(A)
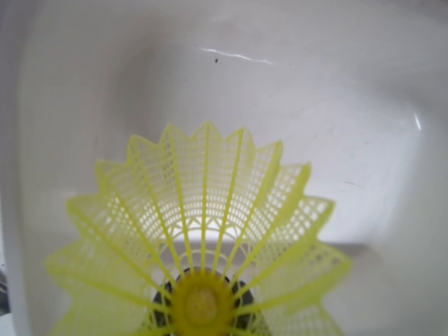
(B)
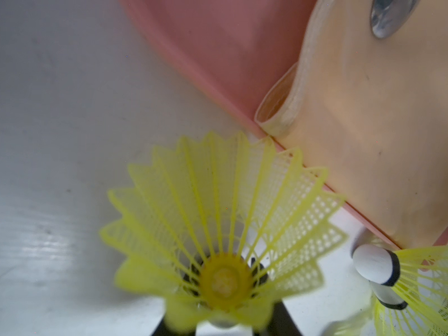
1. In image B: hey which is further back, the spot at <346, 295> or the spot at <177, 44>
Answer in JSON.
{"estimate": "spot at <346, 295>"}
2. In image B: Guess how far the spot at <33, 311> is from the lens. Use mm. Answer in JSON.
{"estimate_mm": 70}
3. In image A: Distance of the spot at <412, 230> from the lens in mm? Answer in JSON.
{"estimate_mm": 179}
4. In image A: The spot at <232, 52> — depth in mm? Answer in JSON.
{"estimate_mm": 122}
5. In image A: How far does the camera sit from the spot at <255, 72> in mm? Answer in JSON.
{"estimate_mm": 128}
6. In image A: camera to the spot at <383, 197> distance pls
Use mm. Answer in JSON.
{"estimate_mm": 186}
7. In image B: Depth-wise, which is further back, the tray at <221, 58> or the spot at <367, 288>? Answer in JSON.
{"estimate": "spot at <367, 288>"}
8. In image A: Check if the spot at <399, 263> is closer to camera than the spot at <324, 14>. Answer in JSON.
{"estimate": false}
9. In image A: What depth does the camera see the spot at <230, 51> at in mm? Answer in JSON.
{"estimate_mm": 122}
